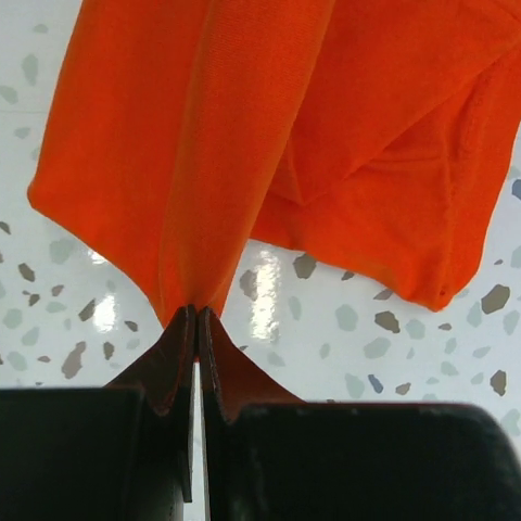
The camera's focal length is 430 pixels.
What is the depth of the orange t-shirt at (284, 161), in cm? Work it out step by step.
Actual span: about 27.2 cm
Endpoints: (40, 161), (508, 161)
Span in pixels = 508 - 40 = 468 px
Depth = focal length * actual span / span in pixels = 430 * 27.2 / 468 = 25.0 cm
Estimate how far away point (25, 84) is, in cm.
25.4
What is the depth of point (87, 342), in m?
0.294
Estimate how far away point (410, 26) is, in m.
0.229
